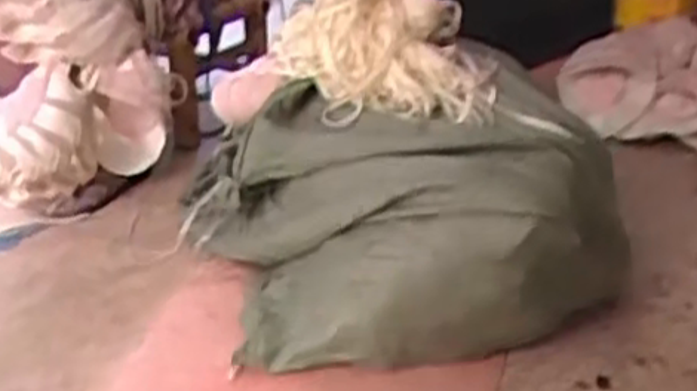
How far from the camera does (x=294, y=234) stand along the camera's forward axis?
150.1 centimetres

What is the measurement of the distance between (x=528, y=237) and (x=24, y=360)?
711 mm

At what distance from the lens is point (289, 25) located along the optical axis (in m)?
1.582

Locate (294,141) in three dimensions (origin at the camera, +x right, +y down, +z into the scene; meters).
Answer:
(-0.077, -0.077, 1.453)

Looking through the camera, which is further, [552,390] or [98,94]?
[98,94]

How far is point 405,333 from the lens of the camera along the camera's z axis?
137.2 centimetres

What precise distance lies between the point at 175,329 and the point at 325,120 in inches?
14.82

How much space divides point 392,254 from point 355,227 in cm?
6.7

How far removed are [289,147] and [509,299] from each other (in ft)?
1.241

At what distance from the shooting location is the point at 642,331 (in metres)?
1.472

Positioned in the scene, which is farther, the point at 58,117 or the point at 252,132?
the point at 58,117

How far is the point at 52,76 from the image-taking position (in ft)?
5.376

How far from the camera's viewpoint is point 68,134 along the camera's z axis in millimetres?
1662

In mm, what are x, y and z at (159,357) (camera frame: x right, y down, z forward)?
(-268, 230, 1435)

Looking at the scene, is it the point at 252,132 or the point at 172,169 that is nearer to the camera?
the point at 252,132

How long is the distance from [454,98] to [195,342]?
52.9 centimetres

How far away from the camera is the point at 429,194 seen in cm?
135.6

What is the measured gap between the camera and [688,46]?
2340 mm

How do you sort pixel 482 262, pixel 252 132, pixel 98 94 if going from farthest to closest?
pixel 98 94 > pixel 252 132 > pixel 482 262

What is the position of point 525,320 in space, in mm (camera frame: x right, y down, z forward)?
(253, 179, 1434)

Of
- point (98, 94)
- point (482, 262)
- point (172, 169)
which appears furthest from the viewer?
point (172, 169)

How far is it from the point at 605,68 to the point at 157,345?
1240mm

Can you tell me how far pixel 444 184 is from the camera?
1373 millimetres
